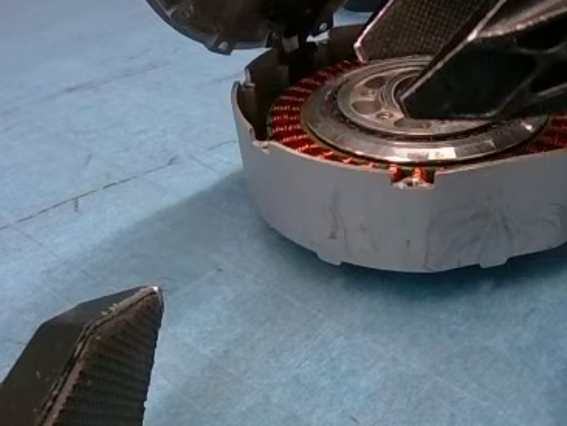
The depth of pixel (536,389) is 11.1 cm.
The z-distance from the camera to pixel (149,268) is 15.6 cm.
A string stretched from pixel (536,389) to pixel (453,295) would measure 2.9 cm.
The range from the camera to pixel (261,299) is 14.2 cm.
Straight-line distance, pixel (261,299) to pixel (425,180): 4.7 cm.
